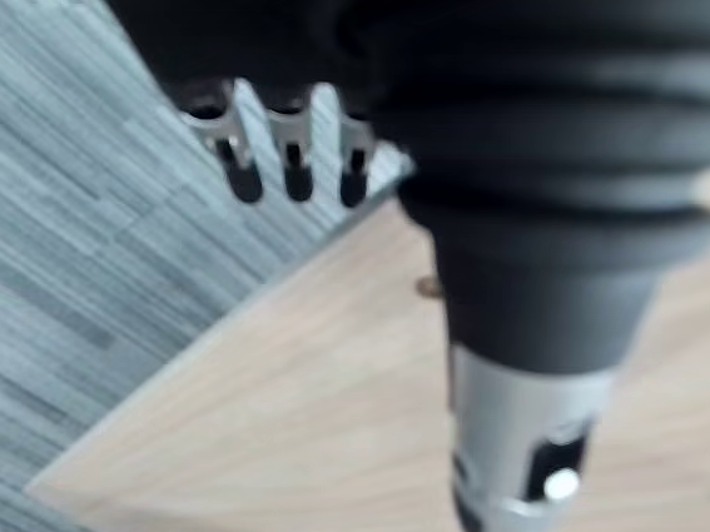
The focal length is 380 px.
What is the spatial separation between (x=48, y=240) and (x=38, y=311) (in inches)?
5.02

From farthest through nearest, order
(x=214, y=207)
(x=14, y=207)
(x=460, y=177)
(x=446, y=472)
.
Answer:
(x=214, y=207)
(x=14, y=207)
(x=446, y=472)
(x=460, y=177)

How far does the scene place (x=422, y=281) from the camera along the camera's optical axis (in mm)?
144

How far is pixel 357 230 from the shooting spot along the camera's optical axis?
0.142 metres

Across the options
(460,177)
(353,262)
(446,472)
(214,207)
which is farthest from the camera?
(214,207)

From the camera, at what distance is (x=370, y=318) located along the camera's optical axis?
0.164 meters

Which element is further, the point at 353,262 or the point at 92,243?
the point at 92,243

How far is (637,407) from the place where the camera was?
141 mm

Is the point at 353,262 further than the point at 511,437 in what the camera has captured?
Yes

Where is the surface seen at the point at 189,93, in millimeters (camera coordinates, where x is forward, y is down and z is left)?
(95, -43, 41)

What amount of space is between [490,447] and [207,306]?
0.770 meters

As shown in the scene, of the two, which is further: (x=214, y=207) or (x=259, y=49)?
(x=214, y=207)

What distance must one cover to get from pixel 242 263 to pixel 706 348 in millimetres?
839

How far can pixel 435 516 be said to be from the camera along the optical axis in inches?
9.49

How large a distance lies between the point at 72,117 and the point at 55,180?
0.564 ft

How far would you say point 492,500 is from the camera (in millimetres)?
67

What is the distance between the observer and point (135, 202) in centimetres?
76.9

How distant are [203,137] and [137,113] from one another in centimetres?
90.0

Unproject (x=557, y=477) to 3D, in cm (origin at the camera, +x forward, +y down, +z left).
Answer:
(6.2, 3.5, -3.3)

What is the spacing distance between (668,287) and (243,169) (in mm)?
166

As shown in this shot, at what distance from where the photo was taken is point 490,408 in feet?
0.201

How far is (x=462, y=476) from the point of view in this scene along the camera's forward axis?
7.2cm

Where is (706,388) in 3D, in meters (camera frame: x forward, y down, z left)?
(0.127, 0.041, -0.119)
